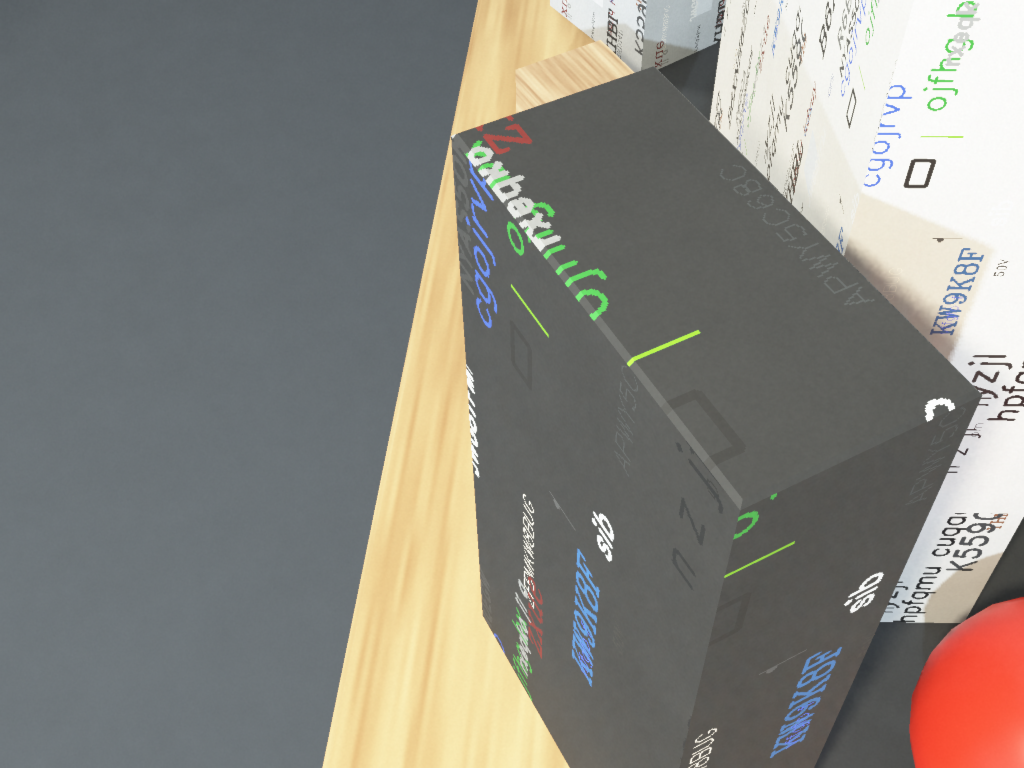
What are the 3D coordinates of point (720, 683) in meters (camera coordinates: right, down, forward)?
(0.032, 0.046, 0.189)

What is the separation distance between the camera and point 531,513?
235 millimetres

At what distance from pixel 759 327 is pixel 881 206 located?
5.1cm

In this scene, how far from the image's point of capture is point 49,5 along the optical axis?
6.769 ft

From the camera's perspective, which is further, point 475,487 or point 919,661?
point 919,661

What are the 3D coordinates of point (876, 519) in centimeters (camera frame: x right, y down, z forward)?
(5.1, 1.9, 17.2)

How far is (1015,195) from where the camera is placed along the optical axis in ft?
0.658

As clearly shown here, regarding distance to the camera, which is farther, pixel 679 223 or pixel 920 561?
pixel 920 561

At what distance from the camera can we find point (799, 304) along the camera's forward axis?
0.553 ft

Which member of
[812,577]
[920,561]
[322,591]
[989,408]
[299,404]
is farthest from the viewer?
[299,404]

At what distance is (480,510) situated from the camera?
0.894 feet

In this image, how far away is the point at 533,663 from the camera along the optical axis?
0.282m

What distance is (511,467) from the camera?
23.5cm

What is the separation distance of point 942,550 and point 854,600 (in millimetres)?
104

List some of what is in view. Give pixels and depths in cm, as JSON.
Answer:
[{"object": "box", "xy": [681, 434], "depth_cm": 15.6}]

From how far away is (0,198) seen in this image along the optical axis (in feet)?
5.758

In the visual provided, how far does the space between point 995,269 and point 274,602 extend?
47.12 inches

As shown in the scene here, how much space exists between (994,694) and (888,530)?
9.1cm
